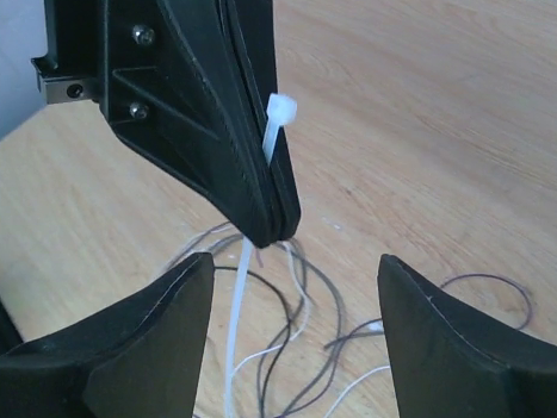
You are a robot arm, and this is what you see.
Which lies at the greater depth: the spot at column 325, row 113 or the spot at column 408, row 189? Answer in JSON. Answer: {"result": "spot at column 325, row 113"}
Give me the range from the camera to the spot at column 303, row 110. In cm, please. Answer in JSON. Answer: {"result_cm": 56.1}
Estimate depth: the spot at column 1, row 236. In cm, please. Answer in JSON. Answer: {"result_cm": 59.3}
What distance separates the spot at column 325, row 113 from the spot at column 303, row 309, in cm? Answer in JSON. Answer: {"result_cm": 23.8}
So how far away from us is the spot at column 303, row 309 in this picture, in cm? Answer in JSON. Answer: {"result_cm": 42.7}
